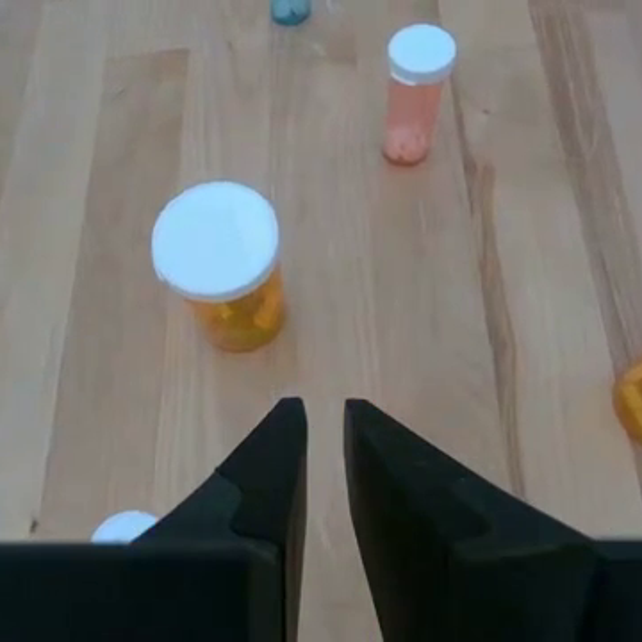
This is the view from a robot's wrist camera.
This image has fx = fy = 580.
the pink bottle horizontal side vs hand:
right
the small white cap at x=216, y=225 left or right of hand:
left
estimated depth of the pink bottle:
22.8 centimetres
distance camera to the small white cap at x=216, y=225:
20.0 centimetres
